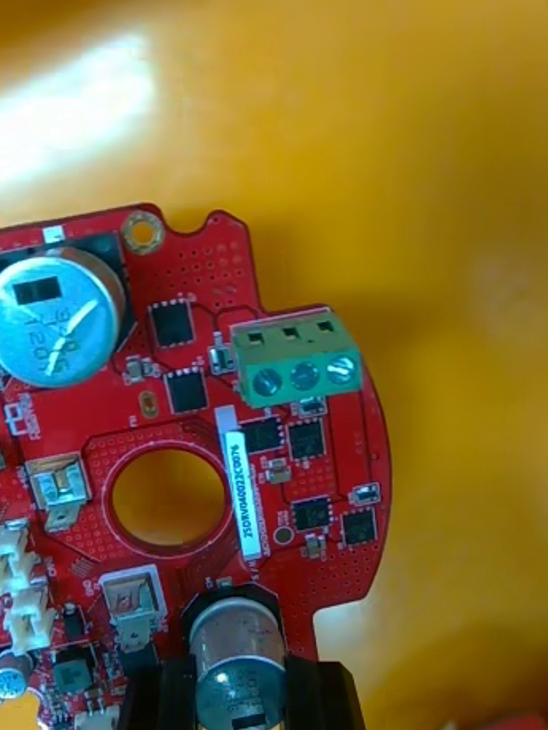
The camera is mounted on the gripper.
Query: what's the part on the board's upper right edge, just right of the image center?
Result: It's a green screw terminal block with three screws.
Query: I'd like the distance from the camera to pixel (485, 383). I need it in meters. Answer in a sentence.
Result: Looking through the camera, pixel (485, 383) is about 0.119 m away.
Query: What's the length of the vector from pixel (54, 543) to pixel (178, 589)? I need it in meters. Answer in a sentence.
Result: Measured point to point, pixel (54, 543) and pixel (178, 589) are 0.022 m apart.
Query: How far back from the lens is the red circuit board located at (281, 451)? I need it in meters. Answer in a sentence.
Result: The red circuit board located at (281, 451) appears at a camera distance of 0.101 m.
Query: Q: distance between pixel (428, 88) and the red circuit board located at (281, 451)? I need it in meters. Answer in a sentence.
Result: The straight-line distance between pixel (428, 88) and the red circuit board located at (281, 451) is 0.063 m.
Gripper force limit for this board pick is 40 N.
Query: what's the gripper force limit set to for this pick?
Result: The gripper force limit is 40 N.
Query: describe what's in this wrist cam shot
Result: A populated red PCB with a round hole through it sits over an orange-yellow surface, with dark gripper fingers at the bottom edge.
